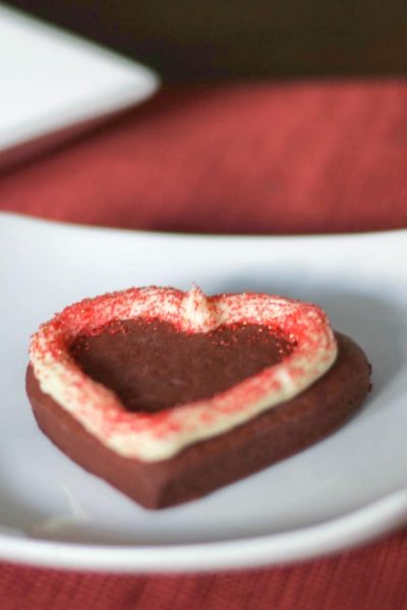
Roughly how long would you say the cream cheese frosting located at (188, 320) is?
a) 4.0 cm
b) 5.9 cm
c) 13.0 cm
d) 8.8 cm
b
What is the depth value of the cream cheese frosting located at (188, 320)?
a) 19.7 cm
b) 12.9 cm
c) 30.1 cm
c
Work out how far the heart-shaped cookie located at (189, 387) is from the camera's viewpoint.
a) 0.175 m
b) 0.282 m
b
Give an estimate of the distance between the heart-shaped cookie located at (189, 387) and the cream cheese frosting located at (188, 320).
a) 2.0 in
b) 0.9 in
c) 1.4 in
b
